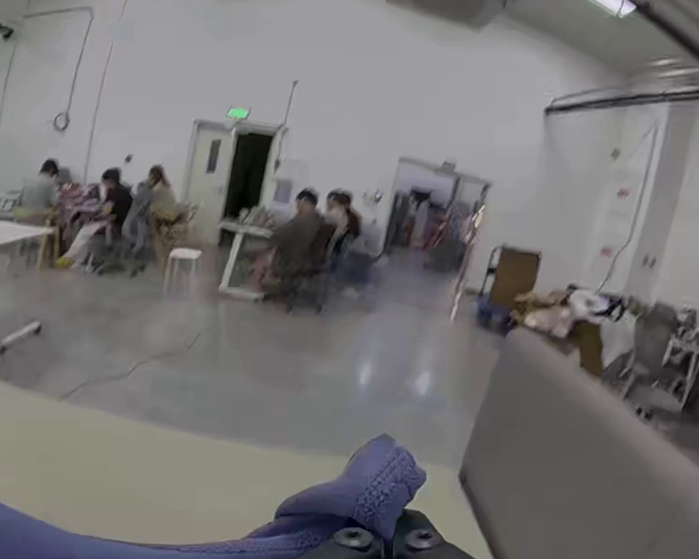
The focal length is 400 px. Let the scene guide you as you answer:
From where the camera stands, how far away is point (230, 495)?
2.994 ft

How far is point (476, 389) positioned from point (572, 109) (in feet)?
17.73

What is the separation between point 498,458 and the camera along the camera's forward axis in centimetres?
94.1

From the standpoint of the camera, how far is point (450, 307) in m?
6.01

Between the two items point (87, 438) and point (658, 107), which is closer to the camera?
point (87, 438)

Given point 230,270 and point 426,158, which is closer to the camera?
point 230,270

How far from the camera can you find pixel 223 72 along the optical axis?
610.7cm

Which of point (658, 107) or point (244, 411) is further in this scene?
point (658, 107)

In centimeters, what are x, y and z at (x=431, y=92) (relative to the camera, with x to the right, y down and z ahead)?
(132.9, -322.3, 642.2)

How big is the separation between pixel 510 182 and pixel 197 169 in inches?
214.41

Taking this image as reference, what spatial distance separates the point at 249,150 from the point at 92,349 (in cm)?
484.6

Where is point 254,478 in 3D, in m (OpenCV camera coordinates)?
(-0.271, 0.536, 0.998)

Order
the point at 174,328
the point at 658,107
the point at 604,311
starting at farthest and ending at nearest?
the point at 658,107
the point at 604,311
the point at 174,328

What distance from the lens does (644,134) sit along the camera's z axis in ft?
19.51

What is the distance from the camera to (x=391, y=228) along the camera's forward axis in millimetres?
7083

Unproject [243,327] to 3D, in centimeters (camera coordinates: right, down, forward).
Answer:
(-93.6, 40.3, 348.3)

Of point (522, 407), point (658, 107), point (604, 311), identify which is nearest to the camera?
point (522, 407)

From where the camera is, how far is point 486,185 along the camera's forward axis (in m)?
6.86

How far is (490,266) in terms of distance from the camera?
19.042 ft

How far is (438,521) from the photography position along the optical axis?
3.062 ft

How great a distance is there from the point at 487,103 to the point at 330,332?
5195 millimetres

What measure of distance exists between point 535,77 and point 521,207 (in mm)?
2511

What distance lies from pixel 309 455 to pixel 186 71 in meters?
6.91
